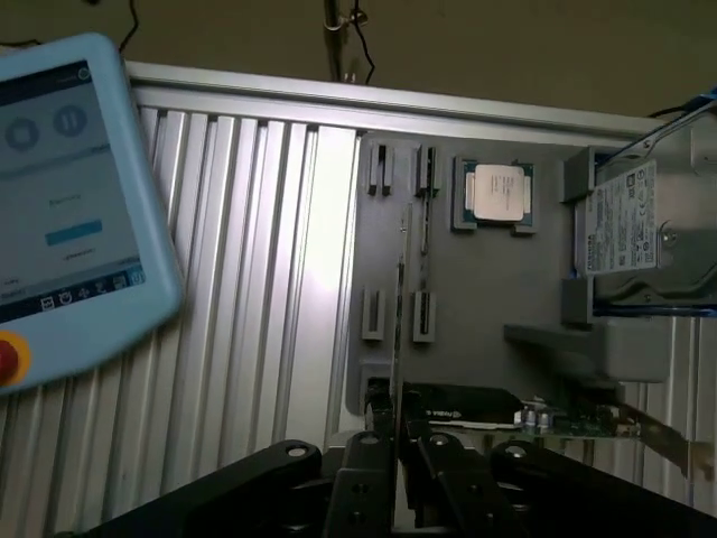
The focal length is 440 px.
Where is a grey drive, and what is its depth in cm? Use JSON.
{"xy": [627, 219], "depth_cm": 26.6}
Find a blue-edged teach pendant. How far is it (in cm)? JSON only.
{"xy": [67, 213], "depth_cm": 30.0}
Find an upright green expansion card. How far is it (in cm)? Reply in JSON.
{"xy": [504, 410], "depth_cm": 25.8}
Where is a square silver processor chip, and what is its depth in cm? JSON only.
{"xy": [500, 193], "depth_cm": 32.6}
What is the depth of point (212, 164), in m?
0.343
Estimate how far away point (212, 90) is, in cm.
35.0
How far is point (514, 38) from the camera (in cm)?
127.8
